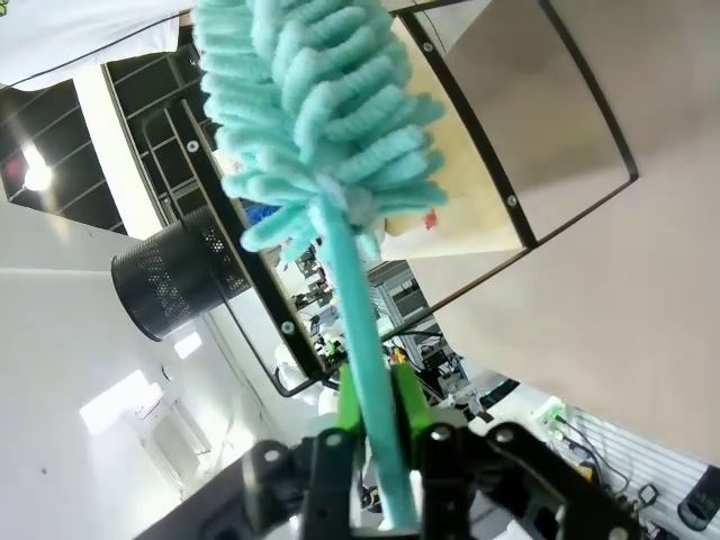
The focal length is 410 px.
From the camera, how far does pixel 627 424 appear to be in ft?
1.594

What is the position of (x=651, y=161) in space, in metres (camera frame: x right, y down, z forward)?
(0.259, -0.103, 0.284)

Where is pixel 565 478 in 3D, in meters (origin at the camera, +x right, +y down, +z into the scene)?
(0.048, 0.047, 0.079)

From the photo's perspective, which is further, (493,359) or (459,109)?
(493,359)

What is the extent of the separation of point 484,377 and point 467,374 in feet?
0.369

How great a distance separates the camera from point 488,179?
27.4cm

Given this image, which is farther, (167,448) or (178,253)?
(167,448)

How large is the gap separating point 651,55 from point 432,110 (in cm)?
25.3

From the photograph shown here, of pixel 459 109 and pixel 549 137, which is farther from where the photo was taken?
pixel 549 137

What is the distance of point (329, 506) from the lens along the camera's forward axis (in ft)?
0.256

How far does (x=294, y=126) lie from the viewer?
12.5 cm

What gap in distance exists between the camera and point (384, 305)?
240.9 cm

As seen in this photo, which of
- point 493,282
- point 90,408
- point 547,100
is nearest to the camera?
point 547,100

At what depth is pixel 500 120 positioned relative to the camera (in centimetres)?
46.1

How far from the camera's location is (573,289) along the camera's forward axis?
492 millimetres

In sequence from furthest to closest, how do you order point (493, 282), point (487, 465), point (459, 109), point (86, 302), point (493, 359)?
point (86, 302) > point (493, 359) > point (493, 282) > point (459, 109) > point (487, 465)

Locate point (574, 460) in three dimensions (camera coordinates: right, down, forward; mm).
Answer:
(610, 523, 966)

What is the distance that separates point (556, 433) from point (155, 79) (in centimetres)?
661.2

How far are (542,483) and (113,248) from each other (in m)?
4.254

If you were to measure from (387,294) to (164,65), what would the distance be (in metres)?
5.438

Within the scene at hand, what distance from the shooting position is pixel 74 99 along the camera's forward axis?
4.668 m

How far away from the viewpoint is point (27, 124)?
4.389 metres

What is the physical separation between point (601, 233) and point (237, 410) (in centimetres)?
504.9
